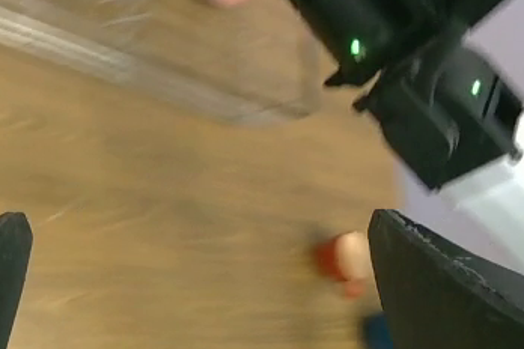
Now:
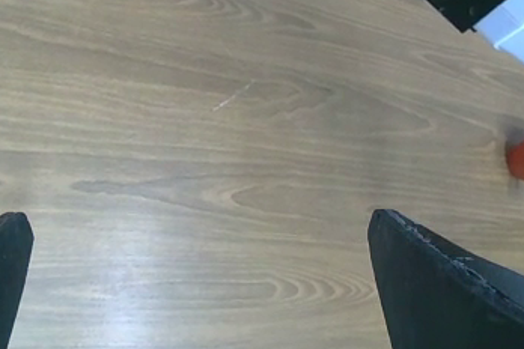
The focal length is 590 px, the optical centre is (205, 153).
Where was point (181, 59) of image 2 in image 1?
[14, 177]
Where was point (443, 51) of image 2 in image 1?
[250, 169]
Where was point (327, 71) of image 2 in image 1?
[150, 186]
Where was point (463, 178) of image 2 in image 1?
[274, 278]
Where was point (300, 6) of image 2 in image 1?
[124, 130]
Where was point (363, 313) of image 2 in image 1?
out of view
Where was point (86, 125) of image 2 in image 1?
out of view
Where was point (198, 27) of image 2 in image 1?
[29, 148]
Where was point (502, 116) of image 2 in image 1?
[302, 222]
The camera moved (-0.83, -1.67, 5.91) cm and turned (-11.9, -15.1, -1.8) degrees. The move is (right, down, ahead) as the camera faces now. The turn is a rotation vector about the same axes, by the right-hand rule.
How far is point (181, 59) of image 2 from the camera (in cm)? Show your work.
In image 1: (14, 177)
Lens distortion: small
Without the rotation = (14, 177) rotated by (11.9, 15.1, 1.8) degrees = (176, 51)
Disparity in y = 51 - 59 = -8 px, too small to triangulate
Depth: about 47.9 cm
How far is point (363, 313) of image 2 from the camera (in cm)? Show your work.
In image 1: out of view, so can't triangulate
Depth: about 55.3 cm
